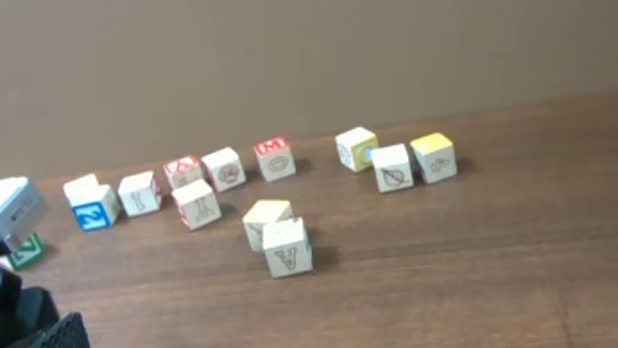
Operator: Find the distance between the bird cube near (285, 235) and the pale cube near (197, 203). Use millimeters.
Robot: Estimated: 124 millimeters.
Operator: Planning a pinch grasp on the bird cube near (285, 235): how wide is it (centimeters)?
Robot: Something like 3.4 centimeters.
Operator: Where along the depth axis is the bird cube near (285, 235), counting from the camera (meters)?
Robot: 0.425 meters or so.
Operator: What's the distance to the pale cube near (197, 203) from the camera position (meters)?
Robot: It's roughly 0.510 meters from the lens.
